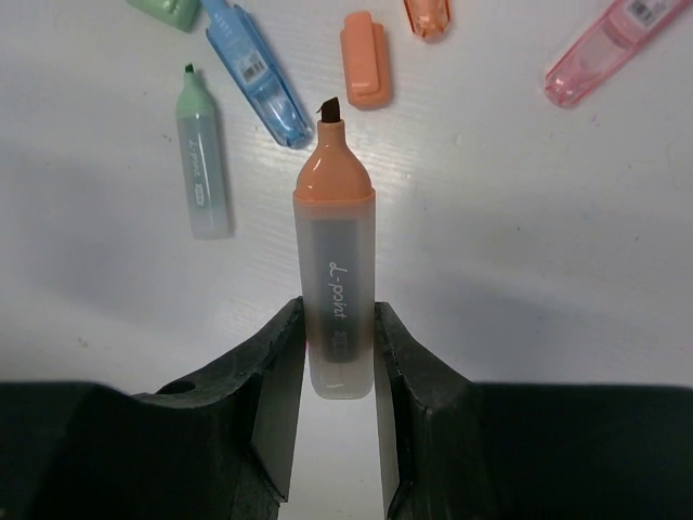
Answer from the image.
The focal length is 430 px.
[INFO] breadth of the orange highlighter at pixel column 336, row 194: 2.2 centimetres.
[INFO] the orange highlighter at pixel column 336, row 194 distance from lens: 11.5 centimetres.
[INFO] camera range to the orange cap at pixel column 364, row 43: 21.9 centimetres.
